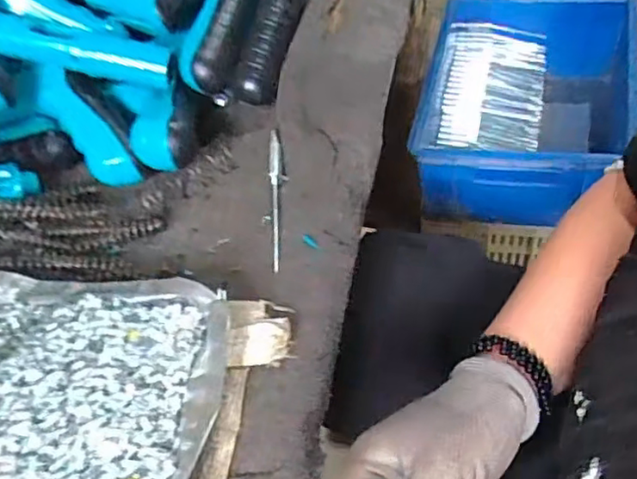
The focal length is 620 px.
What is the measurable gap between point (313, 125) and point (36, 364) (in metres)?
0.254

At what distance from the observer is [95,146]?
0.490 m

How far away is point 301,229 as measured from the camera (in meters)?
0.438

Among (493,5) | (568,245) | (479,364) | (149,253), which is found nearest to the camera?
(479,364)

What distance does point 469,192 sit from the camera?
2.483 feet

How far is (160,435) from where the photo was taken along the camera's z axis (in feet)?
1.100

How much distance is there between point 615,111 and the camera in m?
0.881

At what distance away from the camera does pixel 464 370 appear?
33.5cm

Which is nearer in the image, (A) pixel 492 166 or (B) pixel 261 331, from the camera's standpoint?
(B) pixel 261 331

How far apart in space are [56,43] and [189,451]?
325 millimetres

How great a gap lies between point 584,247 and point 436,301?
168 millimetres

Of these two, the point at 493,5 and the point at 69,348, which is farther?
the point at 493,5

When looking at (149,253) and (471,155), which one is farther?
(471,155)

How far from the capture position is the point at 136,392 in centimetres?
34.6

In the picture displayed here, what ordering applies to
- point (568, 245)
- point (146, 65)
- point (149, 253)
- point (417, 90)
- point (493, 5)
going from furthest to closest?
point (493, 5), point (417, 90), point (146, 65), point (149, 253), point (568, 245)

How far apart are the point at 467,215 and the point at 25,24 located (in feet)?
1.667

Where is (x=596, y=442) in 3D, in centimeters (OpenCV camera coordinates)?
(12.6, 9.2, 25.8)

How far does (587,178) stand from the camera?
71.0 centimetres

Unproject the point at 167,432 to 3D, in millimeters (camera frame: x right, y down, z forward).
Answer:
(-80, 106, 337)

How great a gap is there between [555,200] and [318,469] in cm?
51.7

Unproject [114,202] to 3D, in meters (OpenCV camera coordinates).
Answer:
(-0.145, -0.023, 0.483)

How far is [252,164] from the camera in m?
0.491

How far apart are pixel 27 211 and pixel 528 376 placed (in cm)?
34.3
